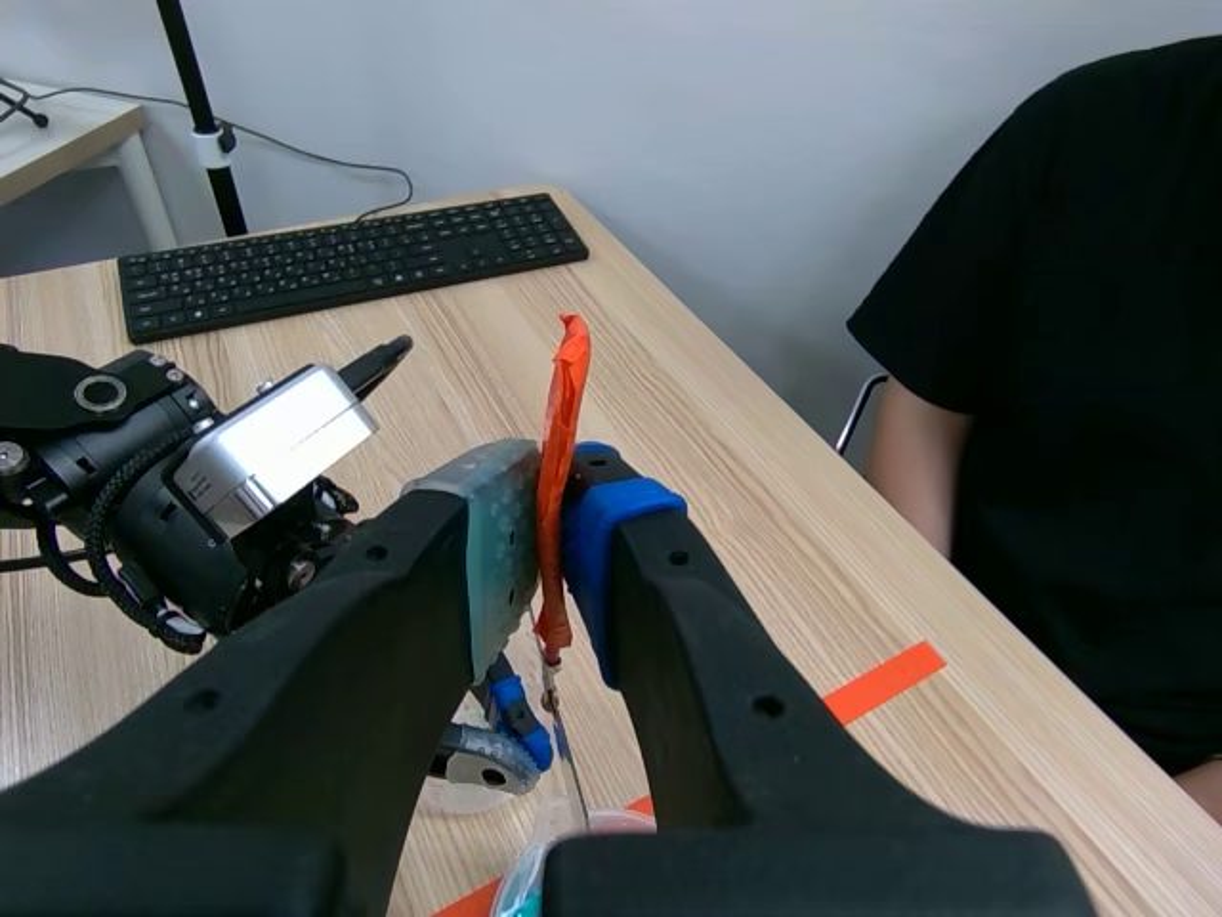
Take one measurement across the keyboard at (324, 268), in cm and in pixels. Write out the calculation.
True size ≈ 41.3 cm
Opposite edges: (123, 301), (572, 228)
Size in the image = √((572 − 123)² + (301 − 228)²) = 455 px
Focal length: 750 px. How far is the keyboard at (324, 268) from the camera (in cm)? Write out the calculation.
Distance = focal length × true size ÷ size in the image = 750 × 41.3 ÷ 455 = 68.1 cm
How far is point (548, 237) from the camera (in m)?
0.759
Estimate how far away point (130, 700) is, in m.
0.408
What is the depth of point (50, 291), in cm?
65.0
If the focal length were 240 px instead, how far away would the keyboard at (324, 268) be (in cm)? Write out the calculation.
Distance = focal length × true size ÷ size in the image = 240 × 41.3 ÷ 455 = 21.8 cm
